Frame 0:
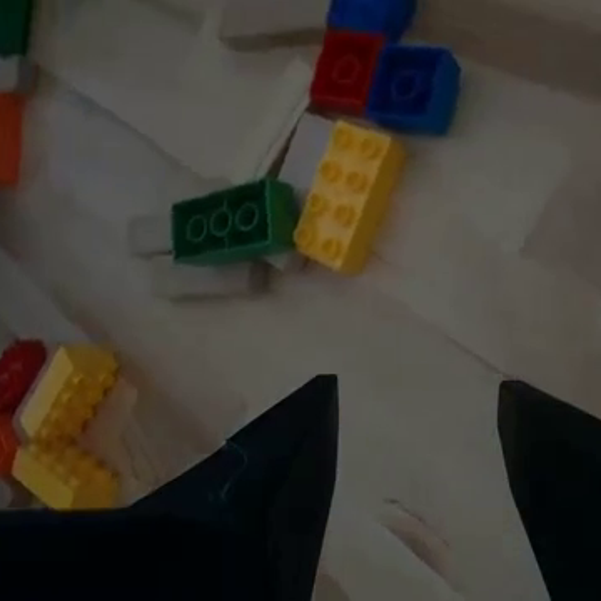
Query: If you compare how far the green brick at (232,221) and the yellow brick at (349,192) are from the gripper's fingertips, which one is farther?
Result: The green brick.
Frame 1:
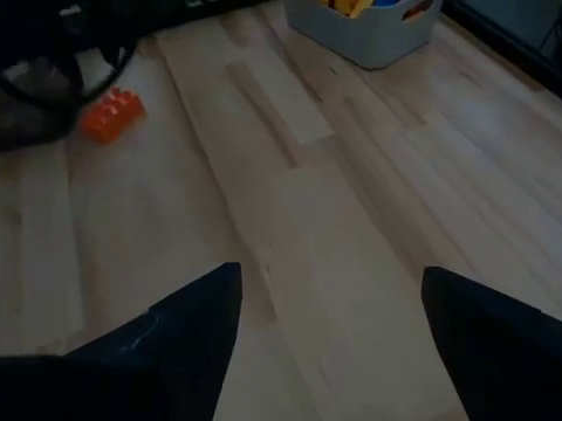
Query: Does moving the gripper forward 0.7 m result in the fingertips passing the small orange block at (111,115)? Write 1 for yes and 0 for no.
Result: 1
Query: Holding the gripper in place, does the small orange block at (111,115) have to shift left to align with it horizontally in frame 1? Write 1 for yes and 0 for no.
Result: 0
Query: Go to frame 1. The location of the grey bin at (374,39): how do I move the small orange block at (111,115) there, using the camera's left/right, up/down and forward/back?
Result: Right by 0.29 m, up by 0.09 m, forward by 0.02 m.
